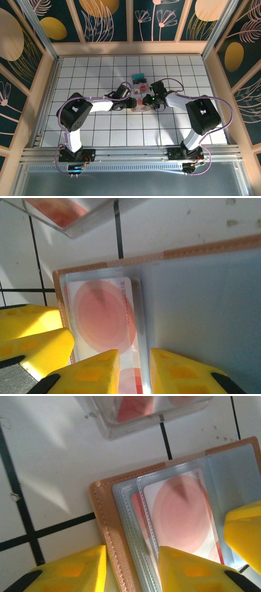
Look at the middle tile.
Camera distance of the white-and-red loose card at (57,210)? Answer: Close to 4.1 inches.
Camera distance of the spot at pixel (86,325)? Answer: Close to 4.7 inches.
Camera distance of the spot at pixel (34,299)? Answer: Close to 7.0 inches.
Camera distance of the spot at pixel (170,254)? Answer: Close to 3.6 inches.
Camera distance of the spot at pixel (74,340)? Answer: Close to 5.1 inches.
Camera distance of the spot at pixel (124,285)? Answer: Close to 3.7 inches.
